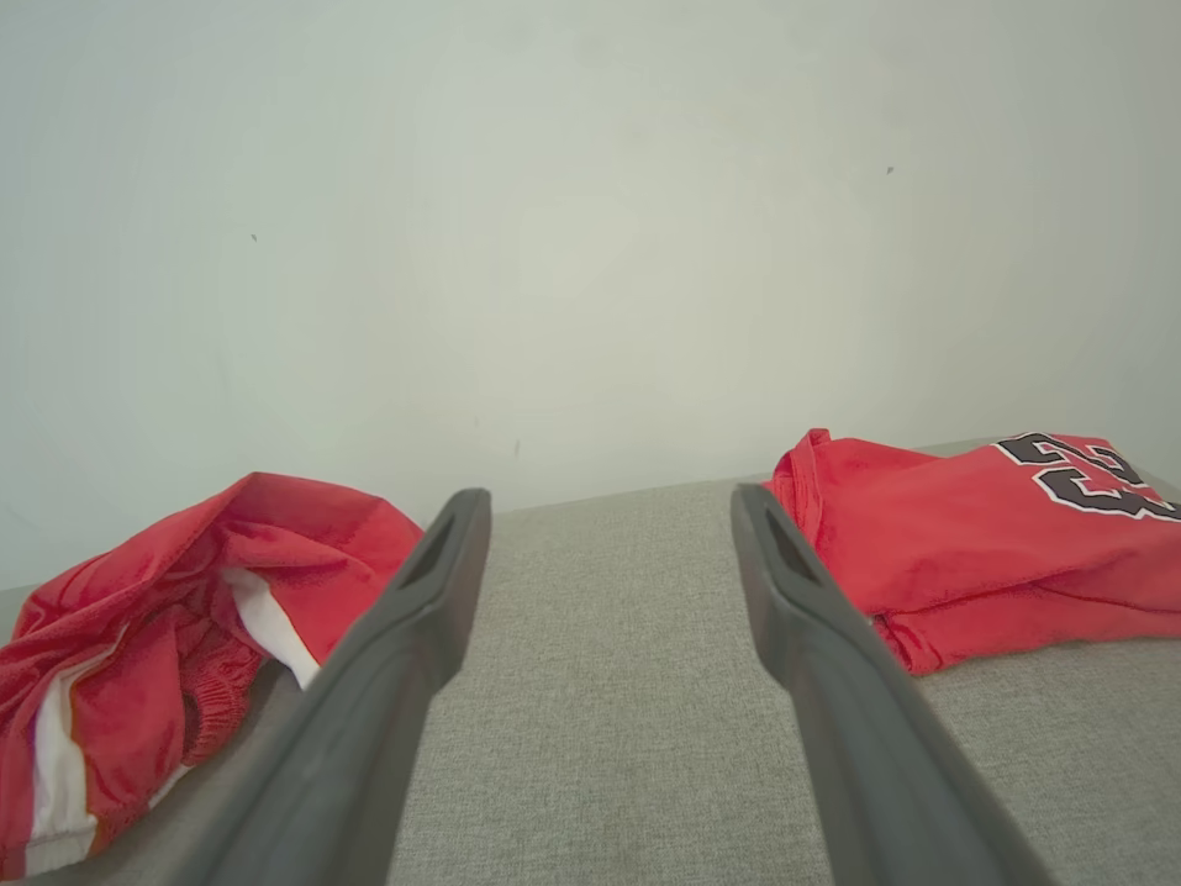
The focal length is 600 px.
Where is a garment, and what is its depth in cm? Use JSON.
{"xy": [107, 699], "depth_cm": 23.7}
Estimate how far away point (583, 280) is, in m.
0.56
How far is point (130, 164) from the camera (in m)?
0.52
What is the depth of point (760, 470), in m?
0.63
